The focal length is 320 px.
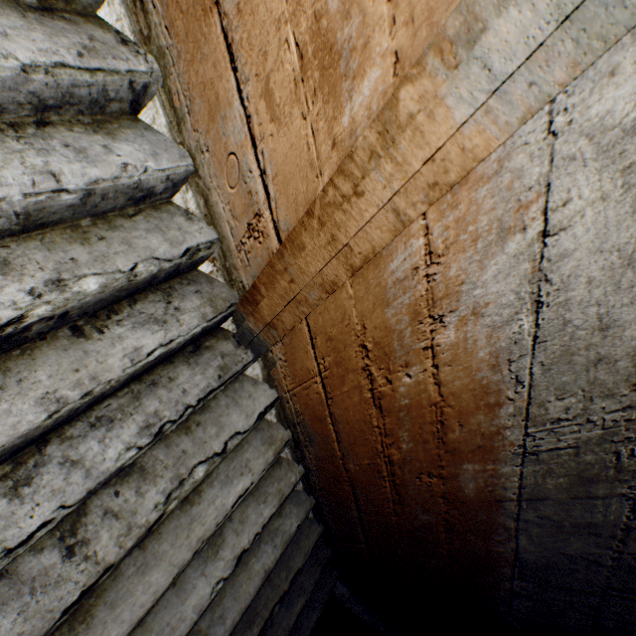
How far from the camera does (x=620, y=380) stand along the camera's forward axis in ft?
2.62

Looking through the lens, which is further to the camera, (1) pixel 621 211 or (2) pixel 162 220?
(2) pixel 162 220

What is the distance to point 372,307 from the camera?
3.69 ft

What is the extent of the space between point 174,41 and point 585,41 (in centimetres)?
116

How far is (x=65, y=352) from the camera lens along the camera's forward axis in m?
1.06

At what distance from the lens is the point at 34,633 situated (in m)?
0.97

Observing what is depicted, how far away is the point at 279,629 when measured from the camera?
202 cm

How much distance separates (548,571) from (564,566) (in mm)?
93

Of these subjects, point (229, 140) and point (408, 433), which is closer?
point (229, 140)

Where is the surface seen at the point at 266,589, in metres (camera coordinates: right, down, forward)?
(-0.31, 1.65, 1.93)

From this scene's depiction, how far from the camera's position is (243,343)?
1.61m

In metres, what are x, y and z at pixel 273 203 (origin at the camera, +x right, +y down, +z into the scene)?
(-0.16, -0.42, 1.15)

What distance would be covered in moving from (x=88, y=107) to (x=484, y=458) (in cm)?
184

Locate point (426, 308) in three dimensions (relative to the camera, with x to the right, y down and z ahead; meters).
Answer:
(0.34, -0.03, 1.01)

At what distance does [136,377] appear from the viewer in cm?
126

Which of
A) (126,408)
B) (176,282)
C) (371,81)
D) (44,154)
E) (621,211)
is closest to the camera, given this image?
(621,211)

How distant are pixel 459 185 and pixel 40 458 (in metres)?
1.51

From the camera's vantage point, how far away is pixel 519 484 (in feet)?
3.71

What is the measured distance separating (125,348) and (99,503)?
581mm

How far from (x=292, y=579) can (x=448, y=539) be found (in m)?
1.12

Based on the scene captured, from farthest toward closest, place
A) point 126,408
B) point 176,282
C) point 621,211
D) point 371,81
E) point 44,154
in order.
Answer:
1. point 176,282
2. point 126,408
3. point 44,154
4. point 371,81
5. point 621,211

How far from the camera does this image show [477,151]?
0.71 metres

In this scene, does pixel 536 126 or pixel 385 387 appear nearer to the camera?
pixel 536 126
